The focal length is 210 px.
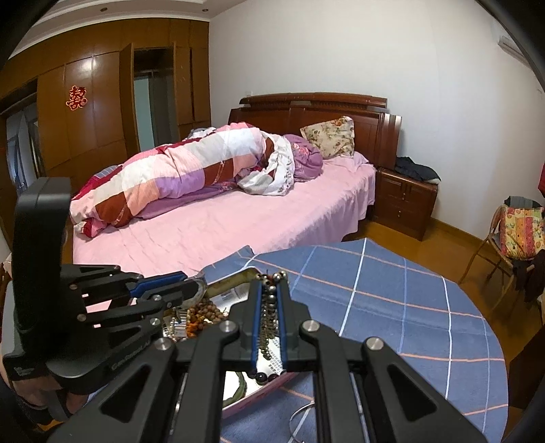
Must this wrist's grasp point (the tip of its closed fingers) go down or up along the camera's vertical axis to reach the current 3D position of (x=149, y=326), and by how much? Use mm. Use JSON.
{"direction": "down", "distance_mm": 21}

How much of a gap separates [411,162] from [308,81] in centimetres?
129.7

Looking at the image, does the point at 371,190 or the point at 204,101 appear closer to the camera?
the point at 371,190

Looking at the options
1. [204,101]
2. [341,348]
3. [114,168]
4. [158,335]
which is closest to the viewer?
[341,348]

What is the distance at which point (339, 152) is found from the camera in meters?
1.460

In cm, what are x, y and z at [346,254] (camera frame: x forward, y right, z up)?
(36.1, 14.8, -3.9)

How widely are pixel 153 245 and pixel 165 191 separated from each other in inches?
11.18

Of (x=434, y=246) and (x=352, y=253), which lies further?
(x=434, y=246)

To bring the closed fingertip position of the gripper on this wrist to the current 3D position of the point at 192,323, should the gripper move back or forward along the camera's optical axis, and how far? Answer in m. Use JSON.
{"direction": "forward", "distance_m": 0.092}

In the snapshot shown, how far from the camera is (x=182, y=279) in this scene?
0.176 metres

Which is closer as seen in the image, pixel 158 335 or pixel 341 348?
pixel 341 348

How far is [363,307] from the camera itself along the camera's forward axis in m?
0.268

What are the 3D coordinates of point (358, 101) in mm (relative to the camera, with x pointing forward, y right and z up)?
(1432, 807, 1145)

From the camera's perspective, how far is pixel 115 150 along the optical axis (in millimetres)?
1915

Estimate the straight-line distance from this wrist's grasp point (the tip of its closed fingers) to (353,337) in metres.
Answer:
0.184

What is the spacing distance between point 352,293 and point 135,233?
78.7cm

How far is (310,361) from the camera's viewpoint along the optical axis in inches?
2.42

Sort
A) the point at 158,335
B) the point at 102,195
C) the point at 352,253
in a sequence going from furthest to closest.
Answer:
the point at 102,195 → the point at 352,253 → the point at 158,335

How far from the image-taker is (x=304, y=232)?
2.547ft

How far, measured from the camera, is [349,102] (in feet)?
4.887

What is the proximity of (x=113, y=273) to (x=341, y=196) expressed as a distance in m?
1.052

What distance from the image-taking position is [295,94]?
178.6 centimetres

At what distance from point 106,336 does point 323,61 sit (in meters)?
2.366

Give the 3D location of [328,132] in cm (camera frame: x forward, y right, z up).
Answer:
(152.1, 51.6, 82.7)

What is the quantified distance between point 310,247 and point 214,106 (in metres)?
3.162

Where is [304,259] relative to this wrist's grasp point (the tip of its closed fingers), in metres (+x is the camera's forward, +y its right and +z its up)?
(0.229, 0.066, -0.009)

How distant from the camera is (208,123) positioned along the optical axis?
2868 mm
